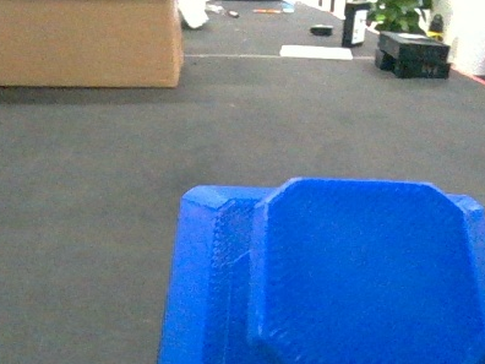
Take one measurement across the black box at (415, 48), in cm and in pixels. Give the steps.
Actual size ≈ 19.2 cm
Endpoints: (378, 45), (449, 51)
Size in pixels = √((449 - 378)² + (51 - 45)²) = 71 px
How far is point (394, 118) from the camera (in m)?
0.970
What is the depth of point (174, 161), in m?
0.744
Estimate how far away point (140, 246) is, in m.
0.534
